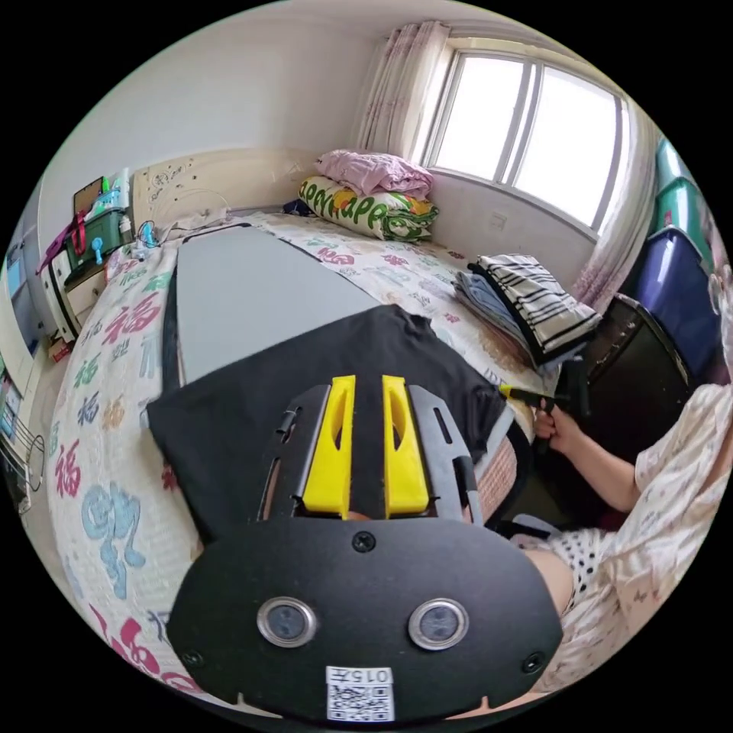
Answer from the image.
Q: How far off is the surface at (512,227) from the surface at (469,252)?
A: Approx. 14.8 inches
Q: How far off is the surface at (234,321) from the surface at (332,503)?
A: Approx. 19.3 inches
Q: How far off is the surface at (301,266) from the surface at (327,340)?
A: Approx. 16.5 inches
Q: The surface at (295,382) vs the surface at (512,227): is the first one farther from the camera? Answer yes or no.
A: No
Q: Identify the one closer to the camera: the surface at (327,340) or the surface at (301,266).
A: The surface at (327,340)
